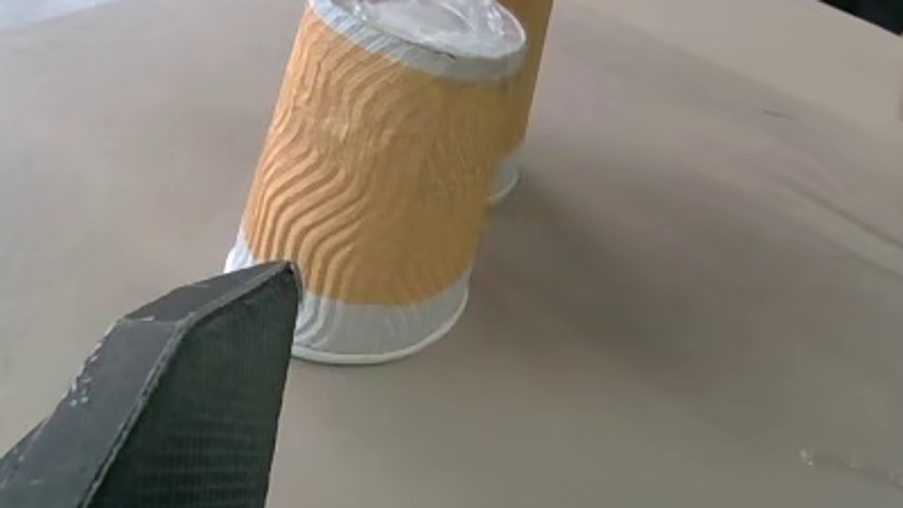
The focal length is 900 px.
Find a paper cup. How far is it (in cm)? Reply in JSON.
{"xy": [384, 136], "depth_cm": 20.8}
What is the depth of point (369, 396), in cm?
21.6
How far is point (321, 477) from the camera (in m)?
0.192
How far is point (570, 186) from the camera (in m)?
0.337
